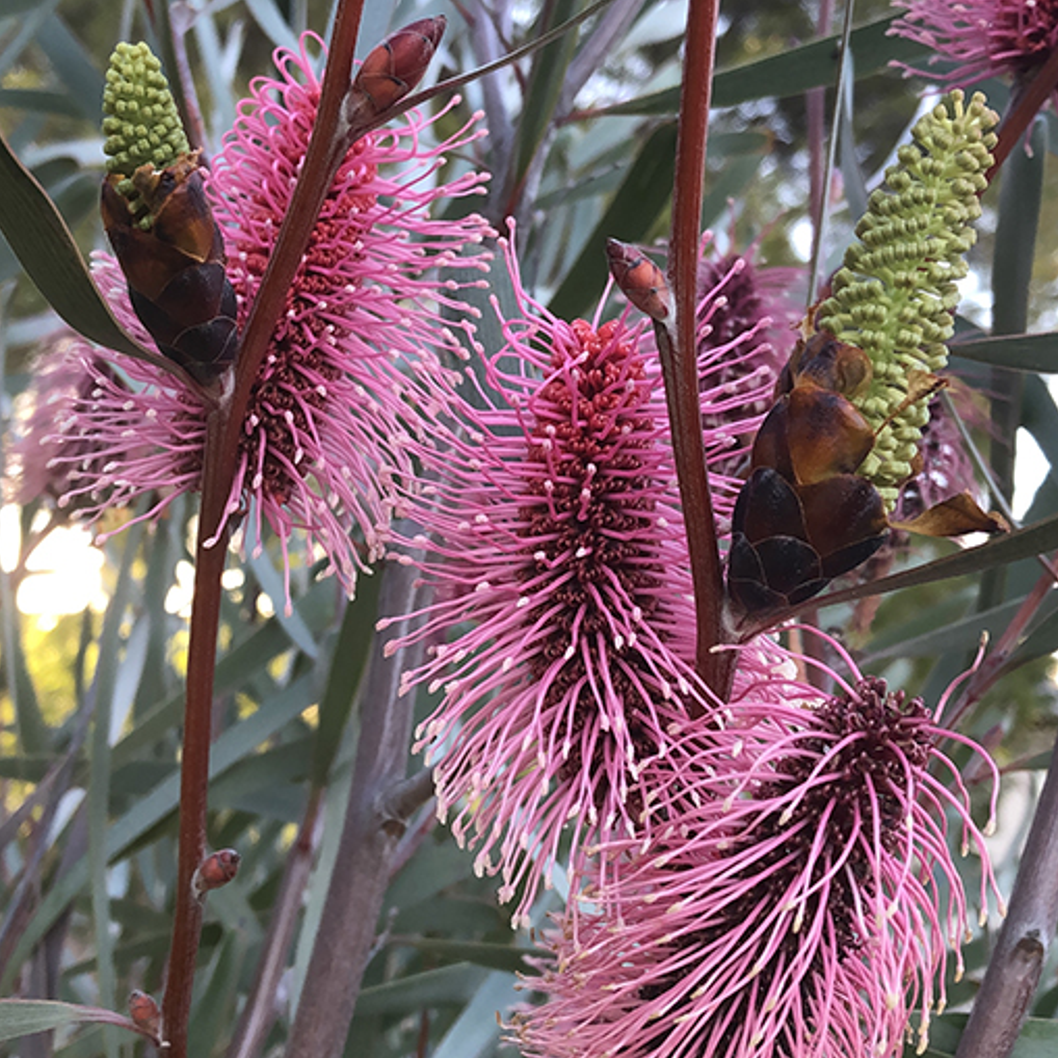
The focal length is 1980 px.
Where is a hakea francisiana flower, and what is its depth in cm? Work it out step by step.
Location: (564, 589)
Endpoints: (520, 913), (607, 321)
Size in the image = sqrt((607 - 520)^2 + (913 - 321)^2) = 598 px
True size: about 7.1 cm
Depth = focal length * true size / size in the image = 1980 * 7.1 / 598 = 23.5 cm
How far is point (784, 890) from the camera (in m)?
0.218
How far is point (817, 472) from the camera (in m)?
0.189
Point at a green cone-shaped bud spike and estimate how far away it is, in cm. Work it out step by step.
Location: (911, 275)
Endpoints: (886, 504), (953, 92)
Size in the image = sqrt((953 - 886)^2 + (504 - 92)^2) = 417 px
True size: about 4.1 cm
Depth = focal length * true size / size in the image = 1980 * 4.1 / 417 = 19.5 cm
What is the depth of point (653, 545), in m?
0.237
